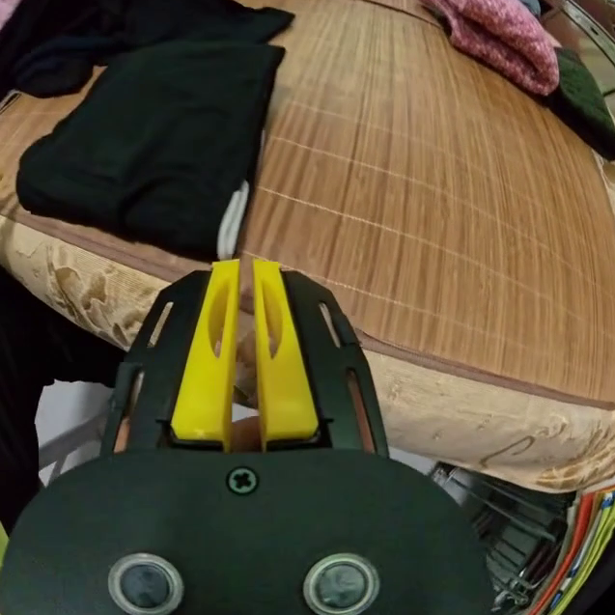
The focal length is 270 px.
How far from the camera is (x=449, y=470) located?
600mm

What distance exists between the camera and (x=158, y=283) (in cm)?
17.7

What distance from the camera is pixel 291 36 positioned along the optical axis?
250 millimetres

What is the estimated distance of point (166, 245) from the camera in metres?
0.177

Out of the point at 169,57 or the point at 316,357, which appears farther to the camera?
the point at 169,57

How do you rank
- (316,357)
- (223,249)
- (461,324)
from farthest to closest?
(461,324) > (223,249) > (316,357)

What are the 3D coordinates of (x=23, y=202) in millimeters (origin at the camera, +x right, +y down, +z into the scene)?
(-273, -97, 149)

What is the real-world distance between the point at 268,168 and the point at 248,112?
51 mm

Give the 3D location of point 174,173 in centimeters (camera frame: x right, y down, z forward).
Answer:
(-9.6, -9.9, 16.5)

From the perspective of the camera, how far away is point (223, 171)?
0.173 meters

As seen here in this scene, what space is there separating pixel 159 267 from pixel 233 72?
0.188m

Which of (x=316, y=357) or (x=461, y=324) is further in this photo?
(x=461, y=324)

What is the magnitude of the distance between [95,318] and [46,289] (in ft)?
0.232

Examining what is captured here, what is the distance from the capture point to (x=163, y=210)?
0.535 ft

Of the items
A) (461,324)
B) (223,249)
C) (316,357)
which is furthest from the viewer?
(461,324)

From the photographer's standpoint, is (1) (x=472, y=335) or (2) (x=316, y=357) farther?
(1) (x=472, y=335)

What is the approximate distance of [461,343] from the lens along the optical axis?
0.669 ft

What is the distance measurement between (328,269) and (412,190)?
11.3 centimetres

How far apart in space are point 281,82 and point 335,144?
107 mm

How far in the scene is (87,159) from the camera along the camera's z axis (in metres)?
0.154

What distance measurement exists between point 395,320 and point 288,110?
0.218m

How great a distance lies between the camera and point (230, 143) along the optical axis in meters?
0.175

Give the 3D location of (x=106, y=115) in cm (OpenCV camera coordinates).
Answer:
(-18.2, -18.1, 16.1)
